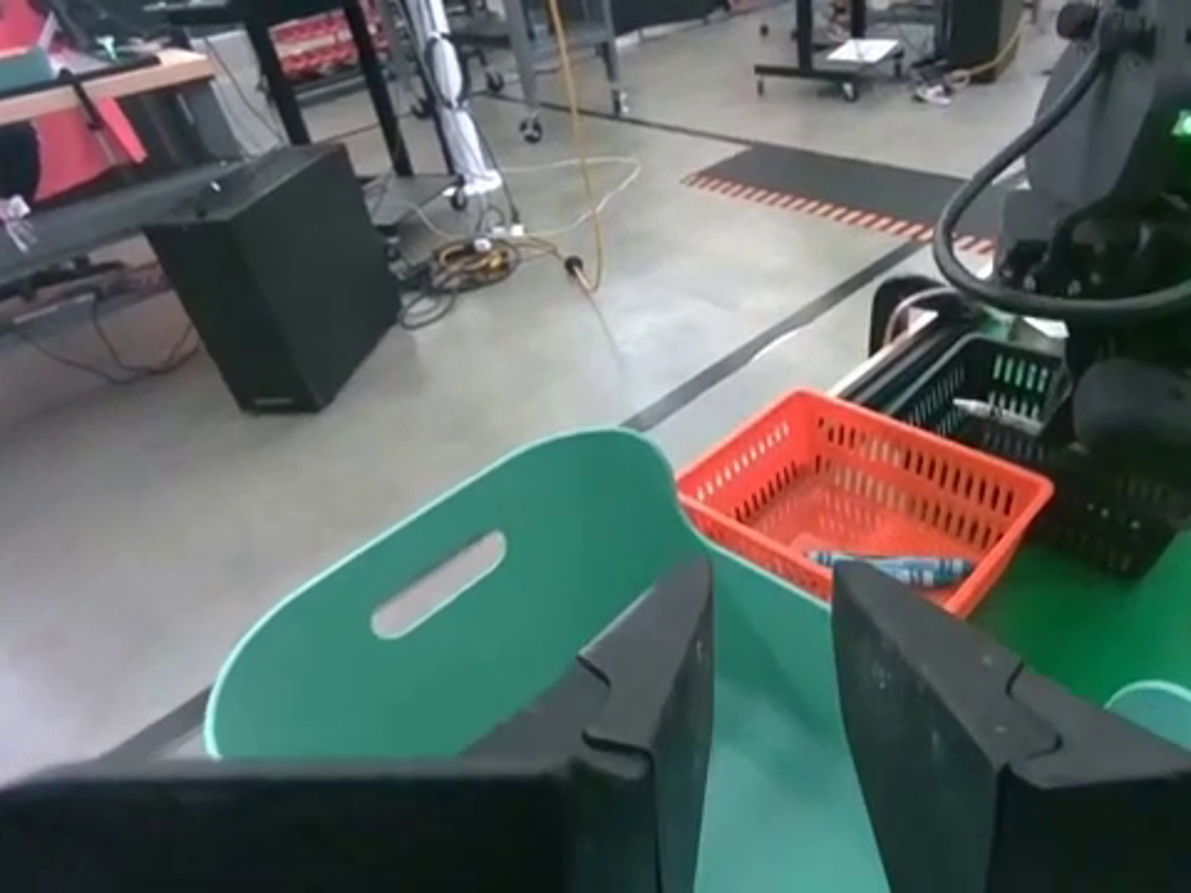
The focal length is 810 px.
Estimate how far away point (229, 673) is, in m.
0.25
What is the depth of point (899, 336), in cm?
60.2
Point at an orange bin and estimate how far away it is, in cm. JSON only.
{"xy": [857, 497], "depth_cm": 45.7}
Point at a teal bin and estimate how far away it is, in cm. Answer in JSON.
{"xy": [437, 631], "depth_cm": 31.5}
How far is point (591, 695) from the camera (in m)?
0.07
